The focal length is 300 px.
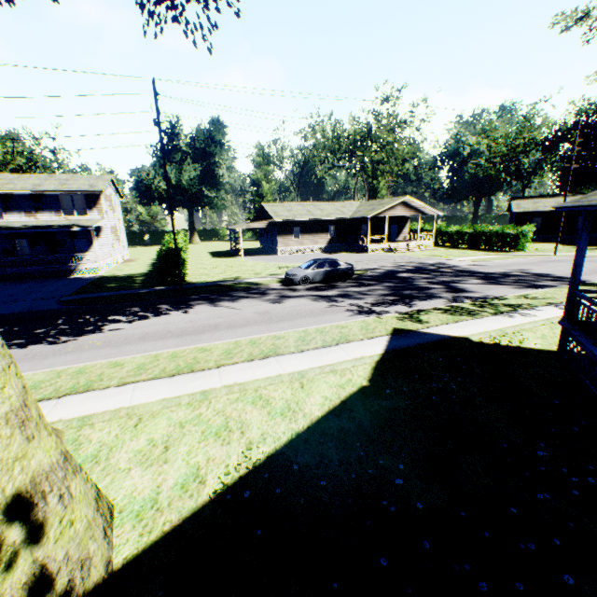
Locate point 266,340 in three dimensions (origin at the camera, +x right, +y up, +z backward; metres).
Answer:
(-1.18, -1.56, -10.96)

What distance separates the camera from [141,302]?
17500mm

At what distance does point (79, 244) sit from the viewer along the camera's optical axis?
3164cm

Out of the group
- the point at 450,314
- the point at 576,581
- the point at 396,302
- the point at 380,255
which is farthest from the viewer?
the point at 380,255

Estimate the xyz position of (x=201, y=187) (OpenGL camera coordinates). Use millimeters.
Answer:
(-18971, 21694, -58094)

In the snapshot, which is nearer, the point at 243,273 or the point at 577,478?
the point at 577,478

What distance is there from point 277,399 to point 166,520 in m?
3.42

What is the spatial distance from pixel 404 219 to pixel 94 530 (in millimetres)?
45993

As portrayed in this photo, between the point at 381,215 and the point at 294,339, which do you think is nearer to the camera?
the point at 294,339

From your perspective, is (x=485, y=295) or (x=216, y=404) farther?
(x=485, y=295)

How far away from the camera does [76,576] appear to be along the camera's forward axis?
10.5ft

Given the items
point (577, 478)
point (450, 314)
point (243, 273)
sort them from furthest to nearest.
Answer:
1. point (243, 273)
2. point (450, 314)
3. point (577, 478)

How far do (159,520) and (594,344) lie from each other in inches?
399

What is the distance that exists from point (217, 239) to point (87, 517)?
77698mm

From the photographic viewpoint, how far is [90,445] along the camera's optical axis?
6.17 meters

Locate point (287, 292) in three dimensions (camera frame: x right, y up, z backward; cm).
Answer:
(-67, 38, -1867)

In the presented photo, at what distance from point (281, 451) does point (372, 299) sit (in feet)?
38.4

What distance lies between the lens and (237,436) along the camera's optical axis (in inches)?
248

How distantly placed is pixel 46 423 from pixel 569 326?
12044 millimetres

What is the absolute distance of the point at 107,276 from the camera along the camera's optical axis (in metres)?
27.0

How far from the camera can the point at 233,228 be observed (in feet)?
127

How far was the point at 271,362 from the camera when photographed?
30.5ft

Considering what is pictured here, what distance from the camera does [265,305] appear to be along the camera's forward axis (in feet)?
52.3
